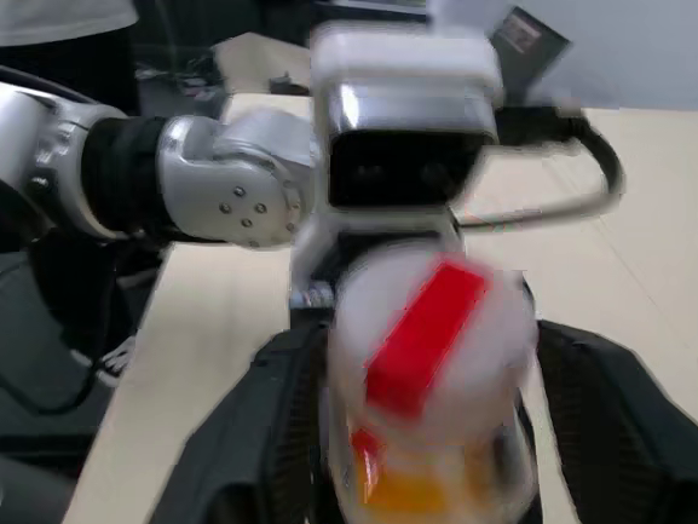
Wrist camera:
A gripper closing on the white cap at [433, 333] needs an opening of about 0.04m.
